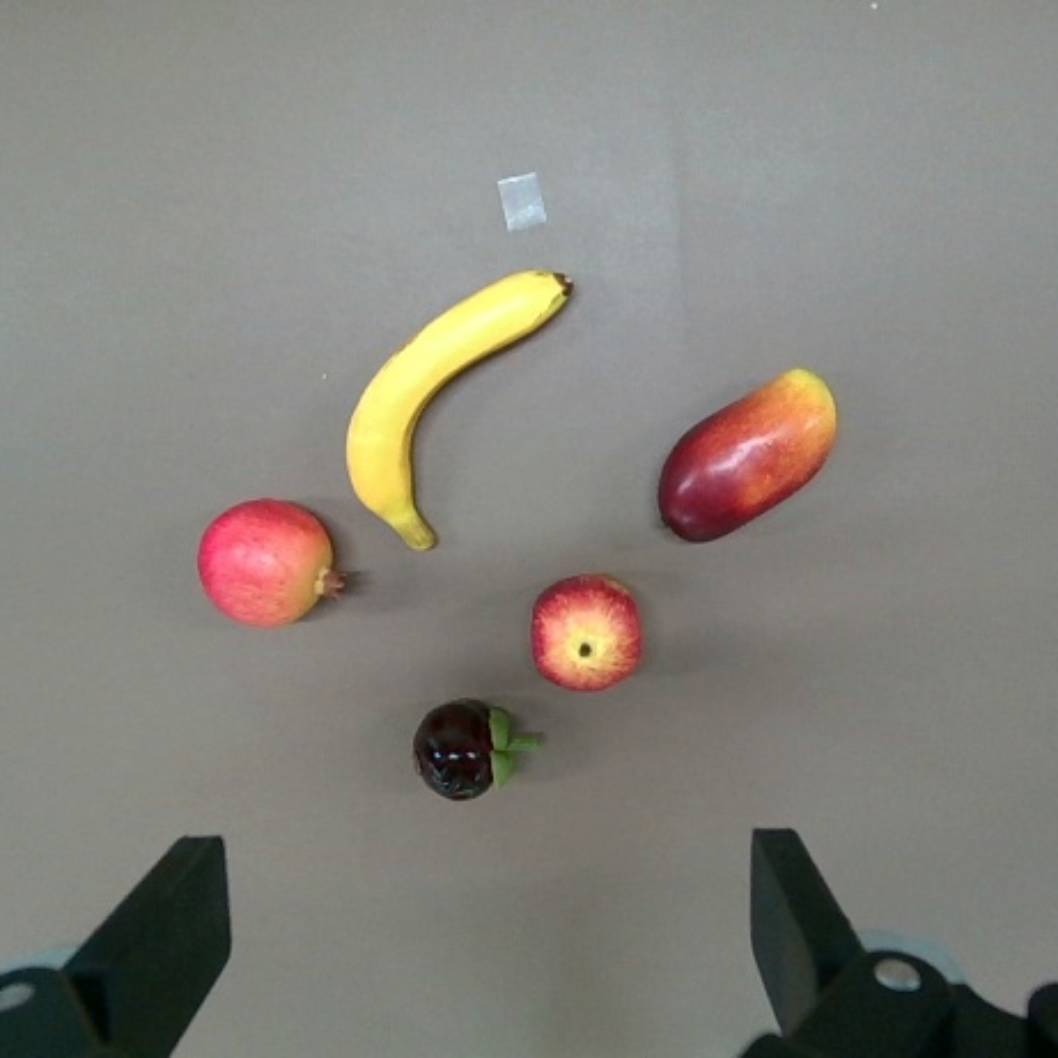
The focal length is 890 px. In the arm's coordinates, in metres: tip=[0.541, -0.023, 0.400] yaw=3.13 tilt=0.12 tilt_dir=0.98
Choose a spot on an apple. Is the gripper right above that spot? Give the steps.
Apple: pixel (586, 620)
Going straight down, the gripper lands at: (577, 494)
Error right in the picture ≈ 0.007 m
Error up in the picture ≈ -0.065 m
Picture right, in the arm's axes = (cos(yaw), sin(yaw)) = (cos(3.13), sin(3.13)) = (-1.000, 0.012)
Picture up, in the arm's axes = (-sin(yaw), cos(yaw)) = (-0.012, -1.000)
Move = error right × picture right + error up × picture up = 0.007 × (-1.000, 0.012) + (-0.065) × (-0.012, -1.000) = (-0.006, 0.065) m
New position = tip + move = (0.541, -0.023) + (-0.006, 0.065) = (0.535, 0.042) m
Length of the move = √((-0.006)² + 0.065²) = 0.065 m
Lined up (within 0.02 m)? 0.065 ≥ 0.02, so no
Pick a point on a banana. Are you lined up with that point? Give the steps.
Banana: pixel (522, 301)
Going straight down, the gripper lands at: (577, 494)
Error right in the picture ≈ -0.030 m
Error up in the picture ≈ 0.119 m
Picture right, in the arm's axes = (cos(yaw), sin(yaw)) = (cos(3.13), sin(3.13)) = (-1.000, 0.012)
Picture up, in the arm's axes = (-sin(yaw), cos(yaw)) = (-0.012, -1.000)
Move = error right × picture right + error up × picture up = -0.030 × (-1.000, 0.012) + 0.119 × (-0.012, -1.000) = (0.029, -0.119) m
New position = tip + move = (0.541, -0.023) + (0.029, -0.119) = (0.570, -0.142) m
Length of the move = √(0.029² + (-0.119)²) = 0.122 m
Lined up (within 0.02 m)? 0.122 ≥ 0.02, so no
